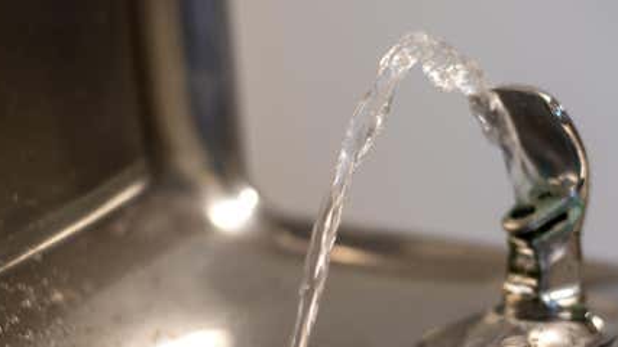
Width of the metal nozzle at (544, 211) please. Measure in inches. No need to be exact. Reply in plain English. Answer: 1 inch, roughly.
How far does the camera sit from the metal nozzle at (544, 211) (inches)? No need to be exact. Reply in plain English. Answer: About 18 inches.
